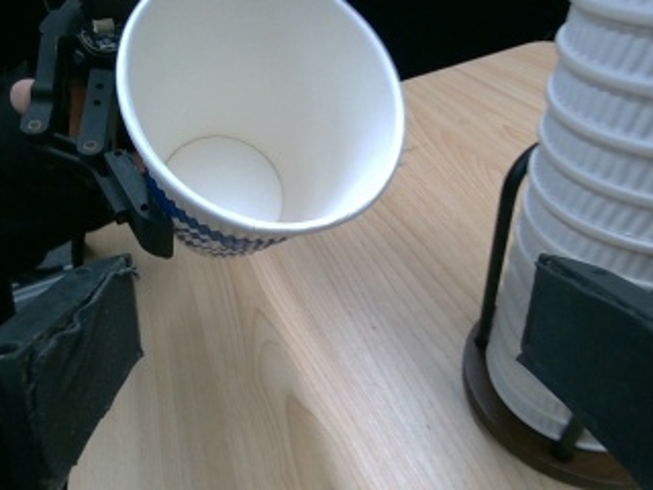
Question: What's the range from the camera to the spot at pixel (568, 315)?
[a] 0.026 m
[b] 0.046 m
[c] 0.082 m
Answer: c

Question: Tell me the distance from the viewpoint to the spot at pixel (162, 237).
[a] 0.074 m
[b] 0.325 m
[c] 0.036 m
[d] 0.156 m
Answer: d

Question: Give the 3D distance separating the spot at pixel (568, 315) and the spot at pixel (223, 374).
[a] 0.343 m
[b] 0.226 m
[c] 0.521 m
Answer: b

